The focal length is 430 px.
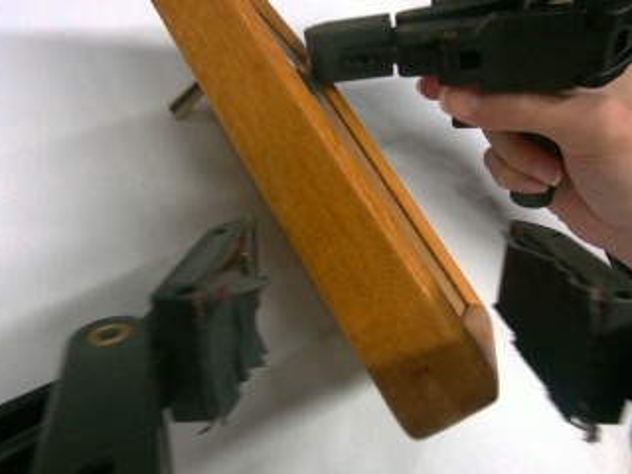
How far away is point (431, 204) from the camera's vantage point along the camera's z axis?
242 millimetres

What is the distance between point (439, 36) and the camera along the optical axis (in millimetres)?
170

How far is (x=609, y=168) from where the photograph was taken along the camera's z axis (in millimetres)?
174

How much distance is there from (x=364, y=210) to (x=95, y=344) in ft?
0.183

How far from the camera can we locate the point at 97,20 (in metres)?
0.206

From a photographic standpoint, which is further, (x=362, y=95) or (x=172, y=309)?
(x=362, y=95)

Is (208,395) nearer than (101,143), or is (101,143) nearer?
(208,395)

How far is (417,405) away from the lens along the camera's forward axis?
3.54 inches

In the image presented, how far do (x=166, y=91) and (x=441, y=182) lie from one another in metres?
0.159

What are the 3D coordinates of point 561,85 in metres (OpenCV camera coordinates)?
(0.097, -0.060, 0.163)

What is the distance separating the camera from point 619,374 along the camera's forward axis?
69 millimetres

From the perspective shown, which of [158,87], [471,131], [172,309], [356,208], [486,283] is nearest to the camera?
[172,309]

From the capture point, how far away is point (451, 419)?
0.089m

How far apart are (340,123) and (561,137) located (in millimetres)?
95

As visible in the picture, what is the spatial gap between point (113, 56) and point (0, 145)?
0.223 feet

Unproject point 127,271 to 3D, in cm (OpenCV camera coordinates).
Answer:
(-6.5, 1.2, 15.2)

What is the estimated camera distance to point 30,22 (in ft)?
0.620

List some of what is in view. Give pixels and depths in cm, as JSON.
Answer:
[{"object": "thin back prop", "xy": [184, 97], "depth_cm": 19.5}]
